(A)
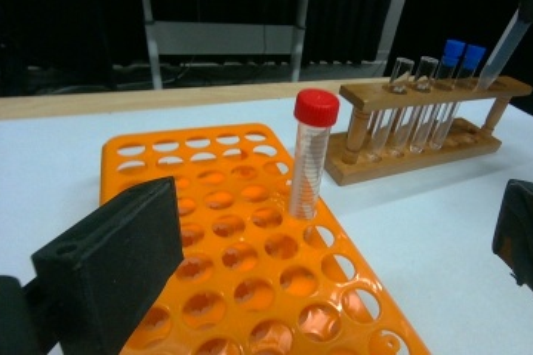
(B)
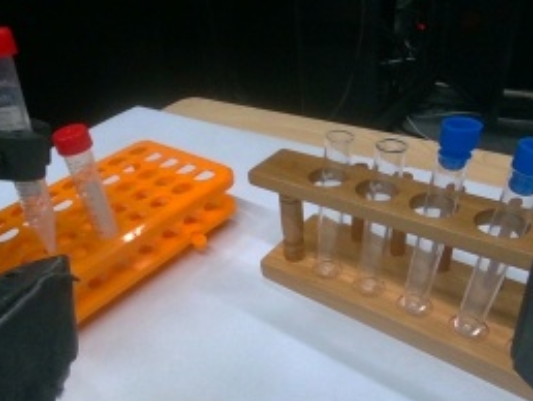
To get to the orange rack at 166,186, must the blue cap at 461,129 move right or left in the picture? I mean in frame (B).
left
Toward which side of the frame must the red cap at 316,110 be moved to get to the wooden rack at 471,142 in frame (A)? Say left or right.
right
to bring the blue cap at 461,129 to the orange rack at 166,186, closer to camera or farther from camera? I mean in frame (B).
farther
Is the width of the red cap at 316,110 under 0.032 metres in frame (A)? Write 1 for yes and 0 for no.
1
